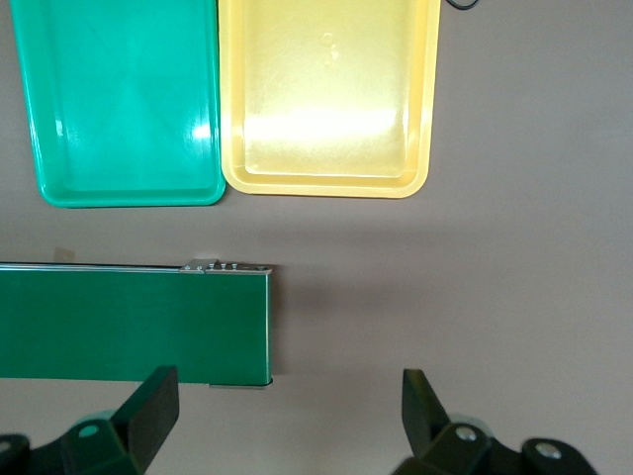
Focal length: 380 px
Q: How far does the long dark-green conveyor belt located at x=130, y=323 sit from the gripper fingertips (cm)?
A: roughly 40.0 cm
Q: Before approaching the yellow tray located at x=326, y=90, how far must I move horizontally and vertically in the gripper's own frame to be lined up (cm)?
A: right: 2.4 cm, up: 21.3 cm
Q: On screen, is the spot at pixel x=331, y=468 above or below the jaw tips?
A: below
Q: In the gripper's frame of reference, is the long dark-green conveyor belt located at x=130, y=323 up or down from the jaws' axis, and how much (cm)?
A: down: 8.5 cm
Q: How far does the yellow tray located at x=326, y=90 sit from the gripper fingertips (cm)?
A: roughly 42.0 cm
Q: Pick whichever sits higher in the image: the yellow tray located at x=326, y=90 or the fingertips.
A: the yellow tray located at x=326, y=90
